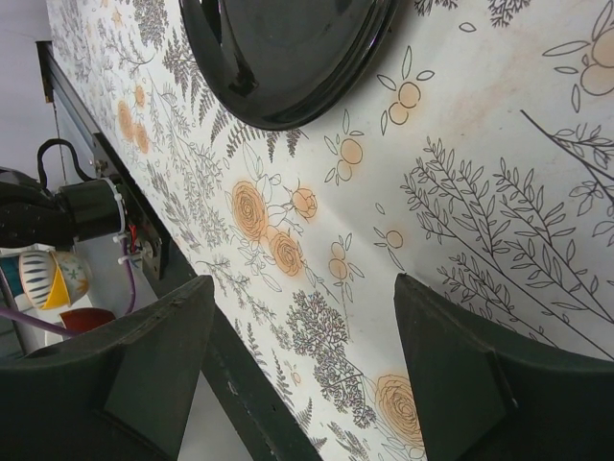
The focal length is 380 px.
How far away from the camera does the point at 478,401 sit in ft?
0.251

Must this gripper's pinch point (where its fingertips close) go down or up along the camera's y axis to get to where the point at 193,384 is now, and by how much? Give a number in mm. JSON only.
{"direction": "down", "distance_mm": 30}

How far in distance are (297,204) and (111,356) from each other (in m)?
0.142

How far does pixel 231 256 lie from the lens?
279 mm

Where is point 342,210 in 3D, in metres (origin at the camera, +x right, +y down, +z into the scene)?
(0.017, -0.011, 0.181)

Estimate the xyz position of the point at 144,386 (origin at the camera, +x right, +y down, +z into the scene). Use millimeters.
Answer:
(-38, 35, 86)

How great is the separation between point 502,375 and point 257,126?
0.488 feet

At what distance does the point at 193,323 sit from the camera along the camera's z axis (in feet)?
0.402

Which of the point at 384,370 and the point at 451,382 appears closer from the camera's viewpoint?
the point at 451,382

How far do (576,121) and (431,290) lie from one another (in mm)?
63

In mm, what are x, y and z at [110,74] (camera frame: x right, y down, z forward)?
(-194, -158, 369)

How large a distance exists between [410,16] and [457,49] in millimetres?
22

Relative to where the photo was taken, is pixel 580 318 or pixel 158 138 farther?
pixel 158 138

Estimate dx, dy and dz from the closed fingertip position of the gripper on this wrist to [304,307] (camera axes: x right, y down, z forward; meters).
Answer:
(0.000, 0.025, 0.077)

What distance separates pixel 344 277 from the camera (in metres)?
0.193

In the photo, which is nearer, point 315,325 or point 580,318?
point 580,318

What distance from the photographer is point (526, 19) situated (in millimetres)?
107

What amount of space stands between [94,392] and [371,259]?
13.0 cm

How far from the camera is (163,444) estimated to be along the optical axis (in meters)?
0.098

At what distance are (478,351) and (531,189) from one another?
0.066 m

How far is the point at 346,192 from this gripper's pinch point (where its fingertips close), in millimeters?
51

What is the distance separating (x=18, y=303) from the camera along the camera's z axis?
2.193ft

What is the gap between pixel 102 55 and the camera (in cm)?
37.5

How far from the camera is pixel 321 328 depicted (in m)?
0.219

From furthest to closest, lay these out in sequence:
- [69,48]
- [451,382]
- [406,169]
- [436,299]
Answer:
[69,48] > [406,169] > [436,299] > [451,382]

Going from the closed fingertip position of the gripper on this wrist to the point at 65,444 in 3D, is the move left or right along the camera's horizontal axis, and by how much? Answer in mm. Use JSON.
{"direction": "left", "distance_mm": 39}

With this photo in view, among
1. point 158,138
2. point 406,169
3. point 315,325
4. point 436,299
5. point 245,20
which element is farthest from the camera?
point 158,138
